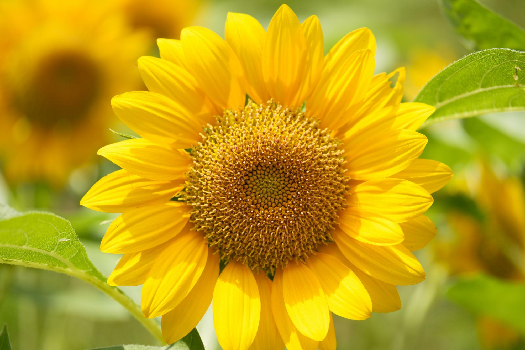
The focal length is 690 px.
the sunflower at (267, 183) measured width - 13.6 centimetres
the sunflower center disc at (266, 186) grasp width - 6.3 centimetres
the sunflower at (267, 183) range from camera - 27.9 centimetres
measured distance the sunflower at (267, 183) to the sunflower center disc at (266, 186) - 0.1 centimetres
